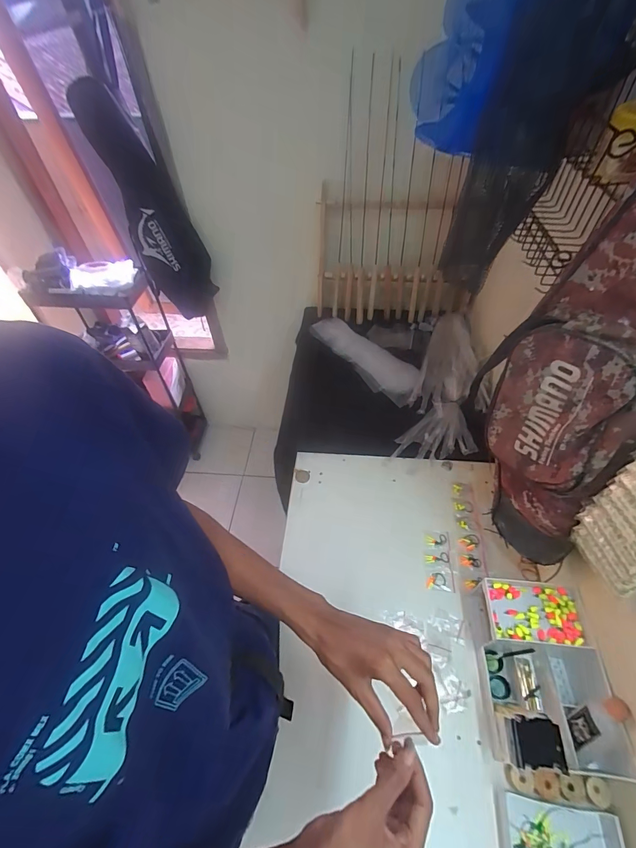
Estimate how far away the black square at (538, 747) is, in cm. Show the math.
Edges: (510, 743), (563, 743)
True span ≈ 6.7 cm
Span in pixels = 563 - 510 = 53 px
Focal length ≈ 360 px
Depth = focal length * true span / span in pixels = 360 * 6.7 / 53 = 45.5 cm
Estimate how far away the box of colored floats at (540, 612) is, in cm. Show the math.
Edges: (486, 608), (579, 616)
True span ≈ 14.8 cm
Span in pixels = sqrt((579 - 486)^2 + (616 - 608)^2) = 93 px
Depth = focal length * true span / span in pixels = 360 * 14.8 / 93 = 57.3 cm
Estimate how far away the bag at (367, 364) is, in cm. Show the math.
Edges: (311, 326), (413, 391)
True span ≈ 35.7 cm
Span in pixels = sqrt((413 - 311)^2 + (391 - 326)^2) = 121 px
Depth = focal length * true span / span in pixels = 360 * 35.7 / 121 = 106.2 cm
